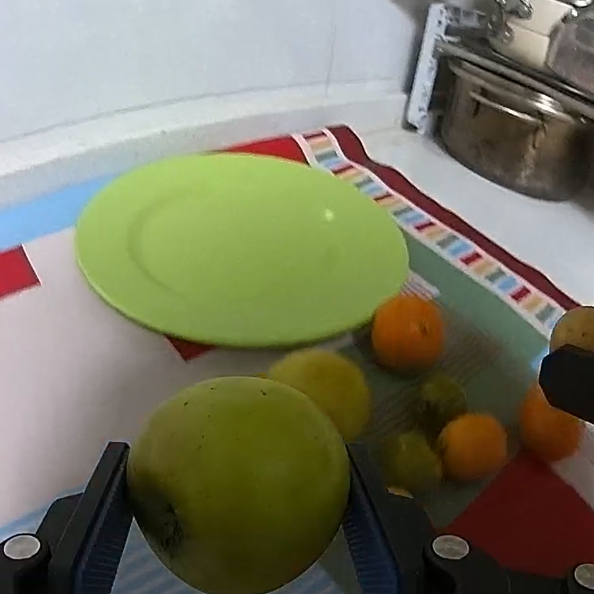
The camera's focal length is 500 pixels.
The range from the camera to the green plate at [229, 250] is 32.8 cm.
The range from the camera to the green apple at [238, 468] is 8.7 cm.
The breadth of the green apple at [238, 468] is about 4.5 cm.
